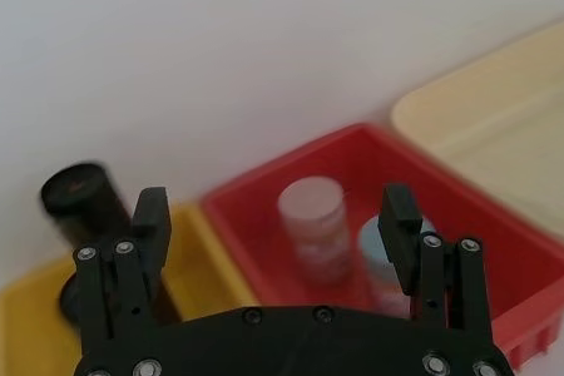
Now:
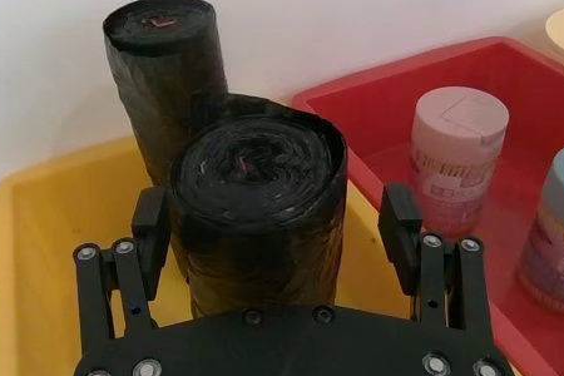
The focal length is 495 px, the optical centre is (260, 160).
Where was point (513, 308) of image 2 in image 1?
hidden
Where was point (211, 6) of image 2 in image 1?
[105, 167]
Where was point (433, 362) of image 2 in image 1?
on the gripper
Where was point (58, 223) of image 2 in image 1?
[39, 318]
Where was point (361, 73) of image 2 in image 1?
[252, 171]
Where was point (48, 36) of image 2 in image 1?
[11, 197]
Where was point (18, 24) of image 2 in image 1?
out of view
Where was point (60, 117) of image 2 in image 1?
[29, 245]
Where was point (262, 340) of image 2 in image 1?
on the gripper
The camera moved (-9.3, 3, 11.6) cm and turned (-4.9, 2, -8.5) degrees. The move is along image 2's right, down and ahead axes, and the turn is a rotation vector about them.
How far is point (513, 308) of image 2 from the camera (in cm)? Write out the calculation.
Same point in image 1: hidden, so can't triangulate
Depth by eye ≈ 27.8 cm
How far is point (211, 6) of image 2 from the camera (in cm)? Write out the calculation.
Same point in image 1: (105, 167)
Lens distortion: small
Corrected for the turn = (105, 167) rotated by (4.9, -2, 8.5) degrees = (89, 100)
Disparity in x = 89 - 211 = -122 px
Pixels from centre = 89 - 260 = -171 px
Depth = (focal length · move right - pixels from centre · move ahead) / disparity = (495 · (-9.3) - (-171) · 11.6) / (-122) = (-4603.5 - (-1983.6)) / (-122) = -2619.9 / (-122) = 21.5 cm
